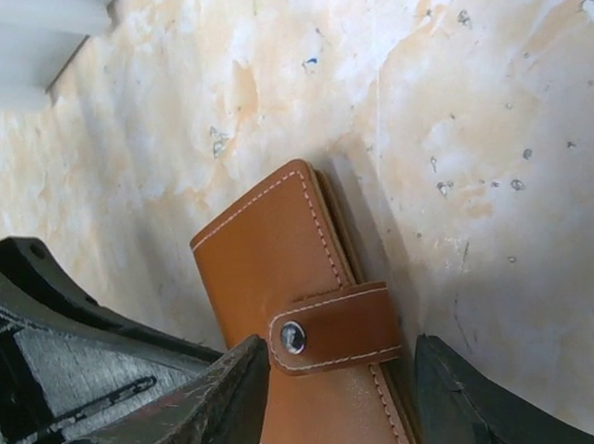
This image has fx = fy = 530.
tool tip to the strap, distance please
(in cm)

0.5 cm

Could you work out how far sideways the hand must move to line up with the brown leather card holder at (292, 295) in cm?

left: 1.7 cm

